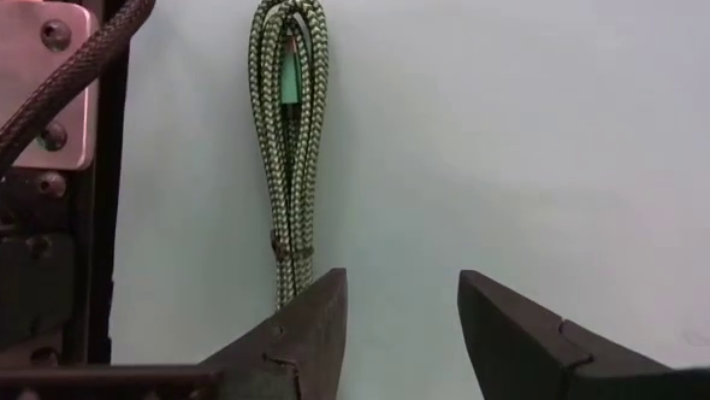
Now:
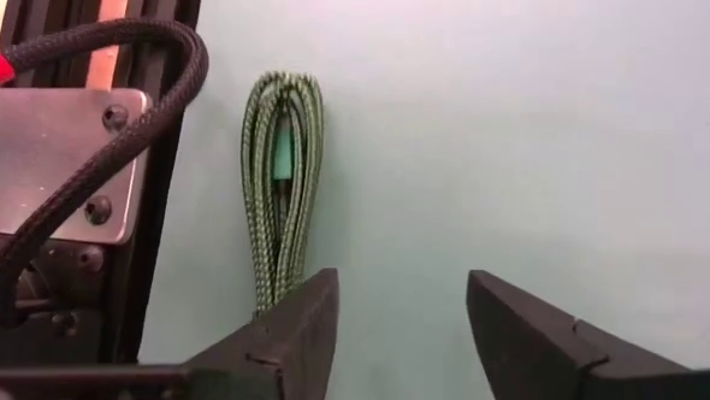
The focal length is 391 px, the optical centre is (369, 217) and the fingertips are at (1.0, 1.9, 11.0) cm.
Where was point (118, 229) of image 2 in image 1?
[78, 155]
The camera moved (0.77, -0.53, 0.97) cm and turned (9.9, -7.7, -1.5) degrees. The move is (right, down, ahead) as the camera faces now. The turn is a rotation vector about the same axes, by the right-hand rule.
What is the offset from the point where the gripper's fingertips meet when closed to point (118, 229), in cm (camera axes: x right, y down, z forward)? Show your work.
Match in image 1: (78, 155)
Lens distortion: small
Corrected for the turn = (78, 155) rotated by (-9.9, 7.7, 1.5) degrees = (156, 219)
Shift in x = 156 - 118 = 38 px
Pixels from centre = 156 - 369 = -213 px
Depth = (focal length * move right - pixels from centre * move ahead) / shift = (391 * 0.77 - (-213) * 0.97) / 38 = (301.07 - (-206.61)) / 38 = 507.68 / 38 = 13.4 cm
Right of the camera = (x - centre x) * depth / focal length = (118 - 369) * 13.4 / 391 = -8.6 cm
Down from the camera = (y - centre y) * depth / focal length = (229 - 217) * 13.4 / 391 = 0.4 cm
Offset = (right, down, depth) - fingertips = (-8.6, 0.4, 13.4) - (1.0, 1.9, 11.0) = (-9.6, -1.5, 2.4) cm
Between the fingers? no
